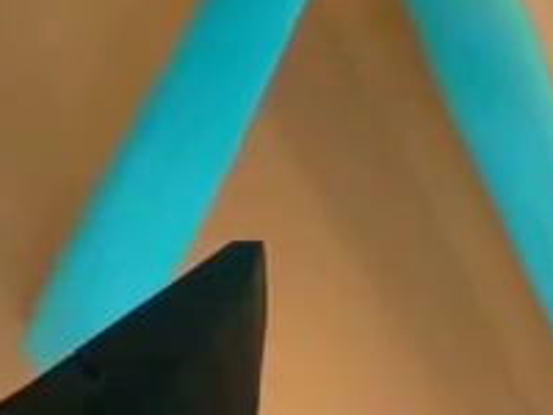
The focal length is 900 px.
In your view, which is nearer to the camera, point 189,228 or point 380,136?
point 189,228

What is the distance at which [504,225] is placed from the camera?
0.171 meters

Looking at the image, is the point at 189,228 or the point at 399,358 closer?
the point at 189,228

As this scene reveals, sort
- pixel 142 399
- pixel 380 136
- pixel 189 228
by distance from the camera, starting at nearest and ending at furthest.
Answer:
pixel 142 399, pixel 189 228, pixel 380 136

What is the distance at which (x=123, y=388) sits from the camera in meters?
0.070

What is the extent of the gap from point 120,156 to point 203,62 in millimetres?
24

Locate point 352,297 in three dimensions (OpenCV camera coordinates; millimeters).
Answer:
(16, 18, 183)

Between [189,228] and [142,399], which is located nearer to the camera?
[142,399]

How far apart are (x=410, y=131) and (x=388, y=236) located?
0.022 m

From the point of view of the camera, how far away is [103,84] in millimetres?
168

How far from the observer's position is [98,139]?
17.1 centimetres

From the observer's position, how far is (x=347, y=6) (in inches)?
6.51

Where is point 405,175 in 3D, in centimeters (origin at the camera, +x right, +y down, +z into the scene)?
(2.6, -0.6, 17.6)

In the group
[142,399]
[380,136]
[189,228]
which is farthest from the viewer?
[380,136]

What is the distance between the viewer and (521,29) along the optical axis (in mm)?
157

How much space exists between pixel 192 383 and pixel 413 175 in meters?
0.109

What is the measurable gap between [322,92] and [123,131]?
0.038m

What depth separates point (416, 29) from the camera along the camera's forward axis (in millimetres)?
166

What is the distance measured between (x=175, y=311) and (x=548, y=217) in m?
0.101

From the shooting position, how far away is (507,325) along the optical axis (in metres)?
0.187

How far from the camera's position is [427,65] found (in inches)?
6.66

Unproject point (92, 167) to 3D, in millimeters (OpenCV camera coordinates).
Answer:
(-34, -8, 173)

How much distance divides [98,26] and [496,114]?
74 mm
